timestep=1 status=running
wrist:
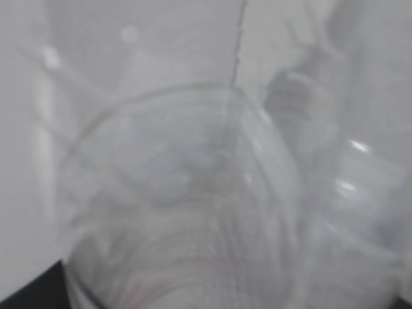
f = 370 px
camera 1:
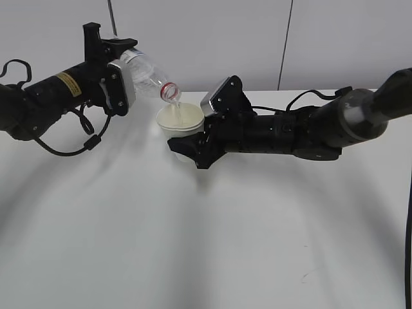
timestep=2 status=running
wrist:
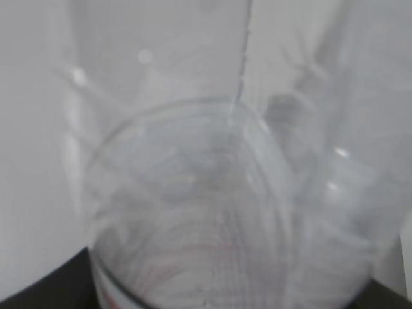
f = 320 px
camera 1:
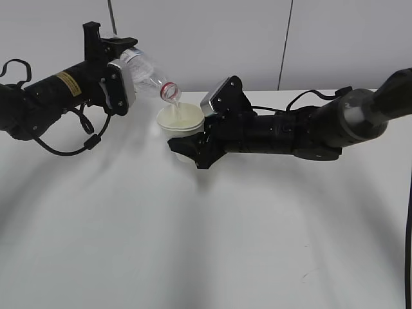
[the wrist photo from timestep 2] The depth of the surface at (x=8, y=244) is 10 in.
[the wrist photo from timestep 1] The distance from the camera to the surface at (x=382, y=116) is 12 in.
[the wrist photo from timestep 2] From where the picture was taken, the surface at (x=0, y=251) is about 10 in away.
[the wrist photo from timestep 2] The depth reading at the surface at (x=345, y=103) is 12 in.
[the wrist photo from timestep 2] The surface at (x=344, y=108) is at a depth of 12 in.
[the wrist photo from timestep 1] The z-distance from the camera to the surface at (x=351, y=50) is 12 in.
